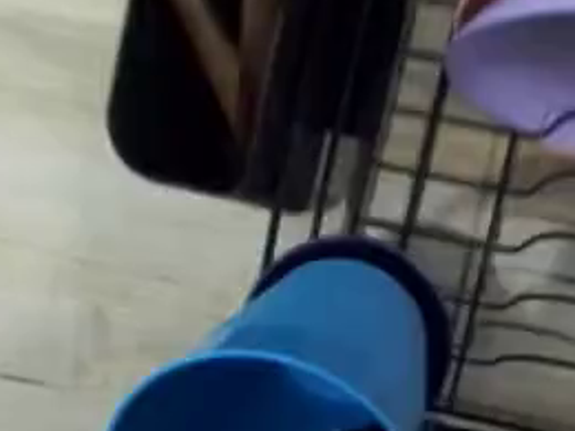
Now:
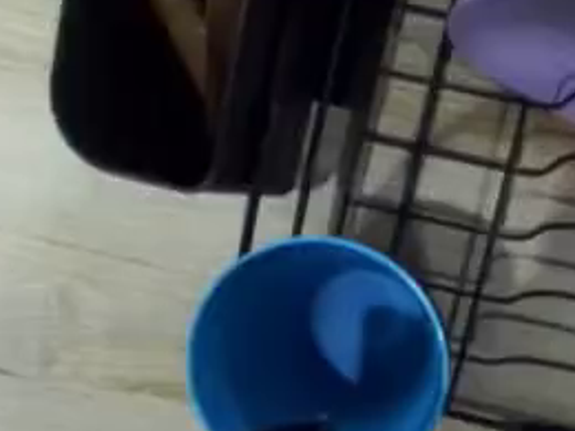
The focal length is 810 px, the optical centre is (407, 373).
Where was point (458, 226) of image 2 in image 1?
[456, 242]
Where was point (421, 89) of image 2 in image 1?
[421, 123]
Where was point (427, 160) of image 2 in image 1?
[428, 184]
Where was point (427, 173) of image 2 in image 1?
[428, 196]
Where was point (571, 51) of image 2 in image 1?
[555, 84]
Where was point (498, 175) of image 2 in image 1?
[491, 197]
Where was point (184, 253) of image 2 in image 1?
[207, 270]
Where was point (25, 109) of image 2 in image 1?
[65, 144]
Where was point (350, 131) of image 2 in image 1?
[359, 158]
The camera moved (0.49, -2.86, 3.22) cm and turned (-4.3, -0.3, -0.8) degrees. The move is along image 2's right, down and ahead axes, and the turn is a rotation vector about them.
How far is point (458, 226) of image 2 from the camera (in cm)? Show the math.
In image 1: (456, 242)
Lens distortion: small
Corrected for the turn = (456, 242) rotated by (4.3, 0.3, 0.8) degrees = (463, 179)
Shift in y = 179 - 226 = -47 px
Pixels from centre = 179 - 373 = -194 px
Depth = (focal length * move down - pixels from centre * move ahead) / shift = (810 * (-2.86) - (-194) * 3.22) / (-47) = (-2316.6 - (-624.68)) / (-47) = -1691.92 / (-47) = 36.0 cm
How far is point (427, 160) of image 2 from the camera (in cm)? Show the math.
In image 1: (428, 184)
Lens distortion: small
Corrected for the turn = (428, 184) rotated by (4.3, 0.3, 0.8) degrees = (436, 119)
Shift in y = 119 - 160 = -41 px
Pixels from centre = 119 - 373 = -254 px
Depth = (focal length * move down - pixels from centre * move ahead) / shift = (810 * (-2.86) - (-254) * 3.22) / (-41) = (-2316.6 - (-817.88)) / (-41) = -1498.72 / (-41) = 36.6 cm
